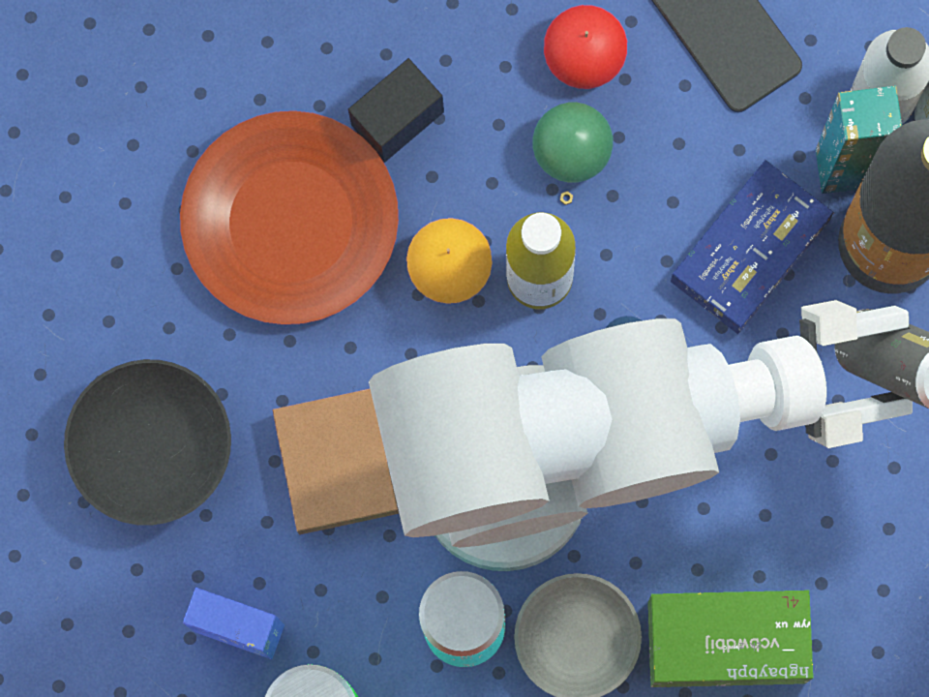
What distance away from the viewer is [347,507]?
7.770ft

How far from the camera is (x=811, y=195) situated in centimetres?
240.1

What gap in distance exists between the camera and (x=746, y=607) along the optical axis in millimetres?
2307

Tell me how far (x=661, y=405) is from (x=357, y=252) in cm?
41.8

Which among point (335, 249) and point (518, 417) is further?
point (335, 249)

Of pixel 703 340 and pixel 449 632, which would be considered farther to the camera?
pixel 703 340

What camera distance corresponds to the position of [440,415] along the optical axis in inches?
80.49

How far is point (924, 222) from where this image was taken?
2.18m

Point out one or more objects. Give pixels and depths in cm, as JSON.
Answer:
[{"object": "bowl", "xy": [578, 636], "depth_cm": 236.8}]

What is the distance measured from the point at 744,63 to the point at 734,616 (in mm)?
473

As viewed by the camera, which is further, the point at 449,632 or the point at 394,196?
the point at 394,196

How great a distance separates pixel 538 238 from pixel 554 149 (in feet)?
0.49

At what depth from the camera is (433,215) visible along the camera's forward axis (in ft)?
8.00

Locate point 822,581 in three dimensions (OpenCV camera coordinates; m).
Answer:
(0.292, 0.190, 2.376)

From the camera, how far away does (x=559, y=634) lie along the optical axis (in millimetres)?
2368

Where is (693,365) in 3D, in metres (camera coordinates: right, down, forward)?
(0.167, 0.012, 2.131)

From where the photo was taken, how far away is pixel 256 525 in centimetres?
239.3

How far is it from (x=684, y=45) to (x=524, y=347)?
0.955 feet
